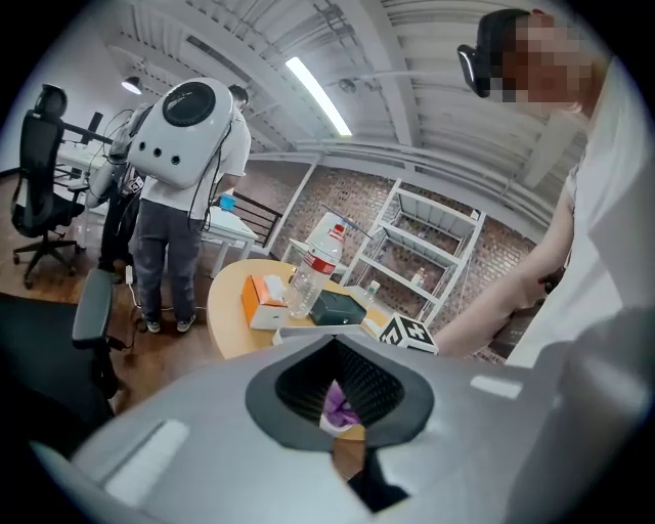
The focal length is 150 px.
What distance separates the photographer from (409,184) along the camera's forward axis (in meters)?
2.089

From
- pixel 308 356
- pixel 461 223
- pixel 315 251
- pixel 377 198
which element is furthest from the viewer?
pixel 377 198

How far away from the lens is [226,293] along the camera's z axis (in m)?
0.398

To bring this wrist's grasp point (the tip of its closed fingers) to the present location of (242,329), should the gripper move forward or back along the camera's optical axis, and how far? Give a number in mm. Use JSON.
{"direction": "forward", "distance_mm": 208}

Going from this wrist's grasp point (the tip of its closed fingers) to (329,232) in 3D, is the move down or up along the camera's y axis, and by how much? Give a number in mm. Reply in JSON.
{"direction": "up", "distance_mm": 139}

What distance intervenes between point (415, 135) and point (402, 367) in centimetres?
249.3

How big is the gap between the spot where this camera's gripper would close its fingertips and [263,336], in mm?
311

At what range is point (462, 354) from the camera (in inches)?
7.24

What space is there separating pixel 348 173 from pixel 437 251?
219.8cm

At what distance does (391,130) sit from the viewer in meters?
1.872

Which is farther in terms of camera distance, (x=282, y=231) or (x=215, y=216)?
(x=282, y=231)

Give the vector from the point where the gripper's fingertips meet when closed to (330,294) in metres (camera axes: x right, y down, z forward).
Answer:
(-0.008, 0.087, 0.521)

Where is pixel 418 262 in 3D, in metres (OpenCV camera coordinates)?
(1.150, 0.026, 1.866)

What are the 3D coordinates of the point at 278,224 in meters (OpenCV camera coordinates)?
(-1.138, -0.801, 3.295)

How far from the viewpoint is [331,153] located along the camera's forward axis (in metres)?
2.898

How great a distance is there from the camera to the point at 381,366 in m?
0.063

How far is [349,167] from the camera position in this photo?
8.816 feet

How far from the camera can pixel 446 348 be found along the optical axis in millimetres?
201

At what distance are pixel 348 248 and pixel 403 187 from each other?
129.6 cm

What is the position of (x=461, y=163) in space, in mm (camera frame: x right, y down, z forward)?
(1561, -1164, 1331)

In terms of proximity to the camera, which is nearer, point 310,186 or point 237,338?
point 237,338

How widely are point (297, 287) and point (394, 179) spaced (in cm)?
250.0

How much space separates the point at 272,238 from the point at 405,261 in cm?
270.8

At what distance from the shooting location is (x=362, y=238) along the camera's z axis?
2.375m

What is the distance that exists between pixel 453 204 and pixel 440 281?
110.8 centimetres

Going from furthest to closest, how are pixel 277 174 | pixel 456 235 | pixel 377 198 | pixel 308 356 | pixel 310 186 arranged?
1. pixel 277 174
2. pixel 310 186
3. pixel 377 198
4. pixel 456 235
5. pixel 308 356

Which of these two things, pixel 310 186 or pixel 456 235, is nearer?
pixel 456 235
